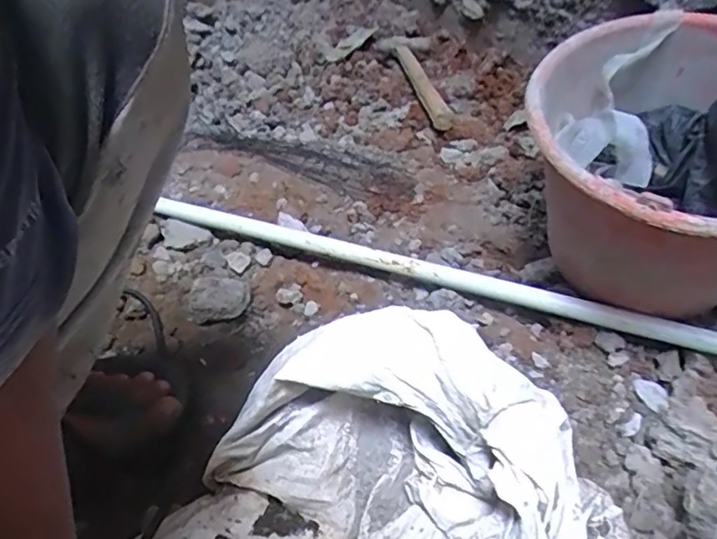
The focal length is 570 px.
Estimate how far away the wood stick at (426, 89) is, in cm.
91.0
